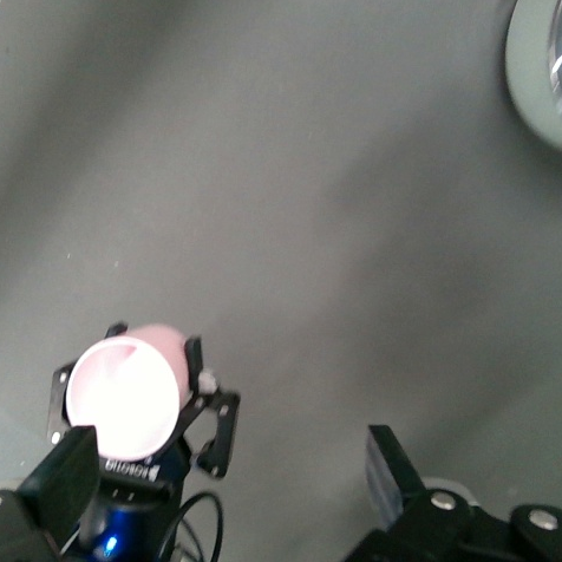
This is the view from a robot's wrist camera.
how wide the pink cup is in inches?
3.3 inches
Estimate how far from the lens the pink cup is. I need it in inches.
12.9 inches
